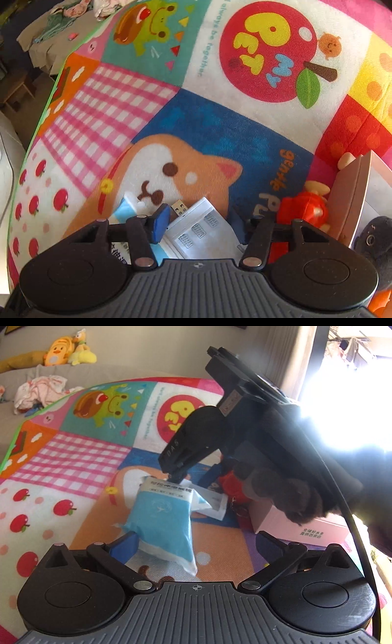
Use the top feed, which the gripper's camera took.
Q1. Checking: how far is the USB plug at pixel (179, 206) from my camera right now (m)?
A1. About 0.176 m.

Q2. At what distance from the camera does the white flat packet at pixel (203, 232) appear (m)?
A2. About 0.155 m.

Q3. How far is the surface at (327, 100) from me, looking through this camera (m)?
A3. About 0.164 m.

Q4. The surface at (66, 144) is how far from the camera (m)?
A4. About 0.218 m.

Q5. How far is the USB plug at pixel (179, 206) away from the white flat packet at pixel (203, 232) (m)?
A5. About 0.037 m.

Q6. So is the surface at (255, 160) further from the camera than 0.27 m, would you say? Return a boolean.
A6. False

